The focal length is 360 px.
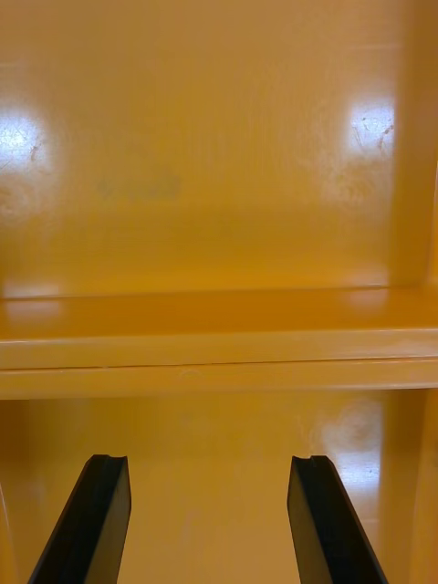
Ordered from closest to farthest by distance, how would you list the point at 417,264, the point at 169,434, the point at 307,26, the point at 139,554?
the point at 307,26, the point at 417,264, the point at 169,434, the point at 139,554

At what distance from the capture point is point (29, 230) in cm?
21.9

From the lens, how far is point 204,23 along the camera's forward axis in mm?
191

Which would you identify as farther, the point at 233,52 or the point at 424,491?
the point at 424,491

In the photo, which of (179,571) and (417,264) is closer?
(417,264)

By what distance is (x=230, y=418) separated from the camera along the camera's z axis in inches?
9.67

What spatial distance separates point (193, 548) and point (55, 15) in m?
0.361

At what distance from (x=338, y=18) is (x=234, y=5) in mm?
56

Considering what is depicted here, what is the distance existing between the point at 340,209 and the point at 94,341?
0.513 ft

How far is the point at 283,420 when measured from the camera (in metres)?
0.246

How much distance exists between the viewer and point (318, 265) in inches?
8.68

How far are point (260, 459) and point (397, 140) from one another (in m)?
0.222

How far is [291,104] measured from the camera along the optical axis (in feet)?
0.656

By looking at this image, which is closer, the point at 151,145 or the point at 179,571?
the point at 151,145

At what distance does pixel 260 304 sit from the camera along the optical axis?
0.670ft

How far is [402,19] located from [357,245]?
12.1cm

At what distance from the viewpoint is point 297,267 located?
0.221 m

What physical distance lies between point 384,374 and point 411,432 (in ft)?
0.369

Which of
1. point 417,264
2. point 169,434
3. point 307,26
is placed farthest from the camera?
point 169,434

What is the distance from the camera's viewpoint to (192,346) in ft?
0.546

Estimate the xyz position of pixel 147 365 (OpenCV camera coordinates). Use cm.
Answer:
(-3.0, 3.4, 16.9)

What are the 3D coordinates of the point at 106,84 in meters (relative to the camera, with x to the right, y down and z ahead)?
(-0.059, -0.116, 0.199)

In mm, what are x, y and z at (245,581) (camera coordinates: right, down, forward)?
(26, 226, 277)
